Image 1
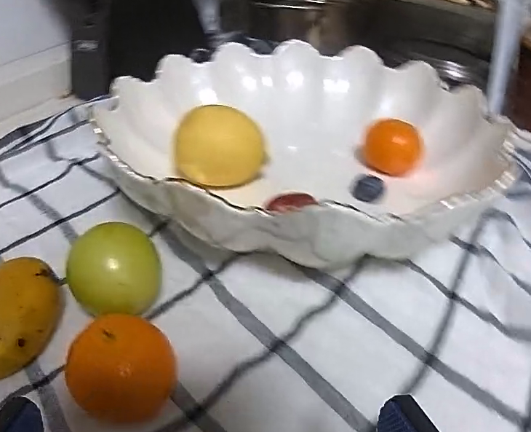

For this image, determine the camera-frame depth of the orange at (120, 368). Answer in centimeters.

From the viewpoint of this photo, the orange at (120, 368) is 15.8 cm away.

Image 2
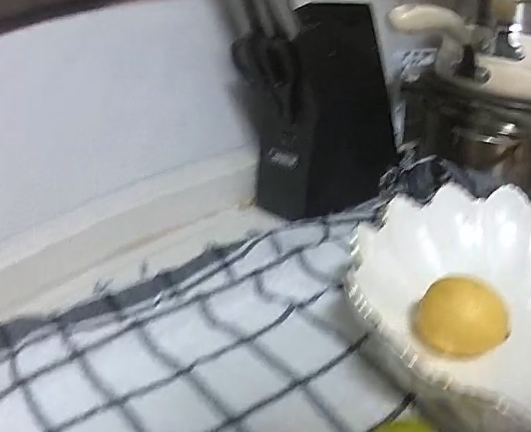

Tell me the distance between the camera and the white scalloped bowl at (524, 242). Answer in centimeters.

The range from the camera to the white scalloped bowl at (524, 242) is 38.1 cm.

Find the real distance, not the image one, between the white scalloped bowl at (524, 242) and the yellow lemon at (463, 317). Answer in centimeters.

Measured point to point, the white scalloped bowl at (524, 242) and the yellow lemon at (463, 317) are 16.4 cm apart.

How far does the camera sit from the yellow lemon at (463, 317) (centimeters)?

The depth at the yellow lemon at (463, 317) is 27.0 cm.

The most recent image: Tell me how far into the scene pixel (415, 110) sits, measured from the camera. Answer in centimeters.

The depth at pixel (415, 110) is 58.7 cm.

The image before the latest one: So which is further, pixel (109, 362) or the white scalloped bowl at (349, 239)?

Depth comparison of pixel (109, 362) and the white scalloped bowl at (349, 239): the farther is the white scalloped bowl at (349, 239).

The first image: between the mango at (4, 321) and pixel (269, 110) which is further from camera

From the camera's viewpoint, the farther of the mango at (4, 321) and pixel (269, 110) is pixel (269, 110).

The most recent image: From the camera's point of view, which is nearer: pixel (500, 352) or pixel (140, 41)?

Of pixel (500, 352) and pixel (140, 41), the lower depth value goes to pixel (500, 352).

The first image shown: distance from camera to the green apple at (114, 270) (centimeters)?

The photo places the green apple at (114, 270) at a depth of 19.9 cm.

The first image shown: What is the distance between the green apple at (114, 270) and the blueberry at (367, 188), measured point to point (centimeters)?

Measured point to point, the green apple at (114, 270) and the blueberry at (367, 188) are 17.3 cm apart.

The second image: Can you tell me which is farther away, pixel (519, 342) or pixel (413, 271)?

Checking pixel (519, 342) against pixel (413, 271), the farther from the camera turns out to be pixel (413, 271).

